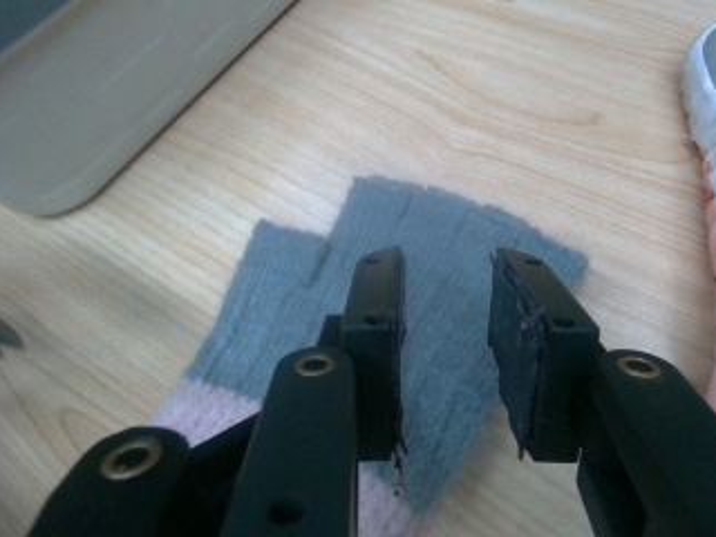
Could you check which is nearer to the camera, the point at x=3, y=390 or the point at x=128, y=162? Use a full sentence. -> Comparing how far the point at x=3, y=390 and the point at x=128, y=162 are from the camera, the nearer is the point at x=3, y=390.
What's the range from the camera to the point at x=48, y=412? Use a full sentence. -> Seen from the camera, the point at x=48, y=412 lies at a depth of 192 mm.
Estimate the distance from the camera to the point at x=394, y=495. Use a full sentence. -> From the look of it, the point at x=394, y=495 is 149 mm from the camera.
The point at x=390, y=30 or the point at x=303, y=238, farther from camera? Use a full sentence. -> Depth comparison of the point at x=390, y=30 and the point at x=303, y=238: the farther is the point at x=390, y=30.
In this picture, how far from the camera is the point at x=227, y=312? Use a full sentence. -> The depth at the point at x=227, y=312 is 193 mm.
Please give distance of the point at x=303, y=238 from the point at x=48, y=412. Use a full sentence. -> The distance of the point at x=303, y=238 from the point at x=48, y=412 is about 116 mm.
